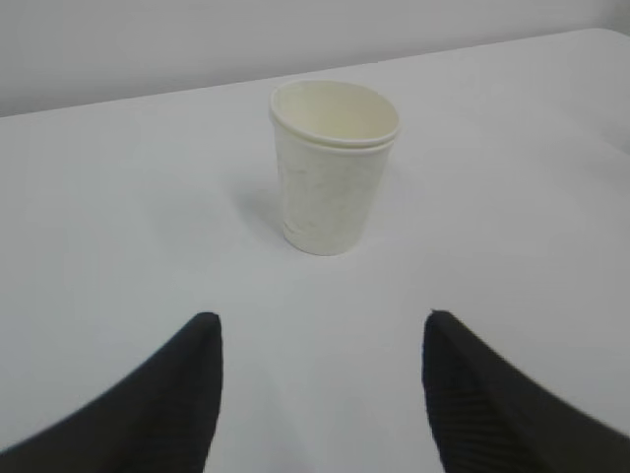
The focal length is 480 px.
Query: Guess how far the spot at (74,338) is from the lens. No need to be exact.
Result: 9 inches
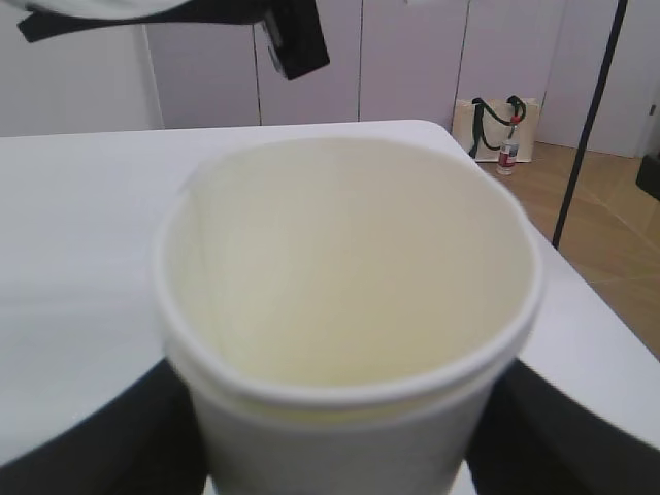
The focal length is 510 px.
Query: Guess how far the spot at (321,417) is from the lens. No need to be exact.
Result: 3 inches
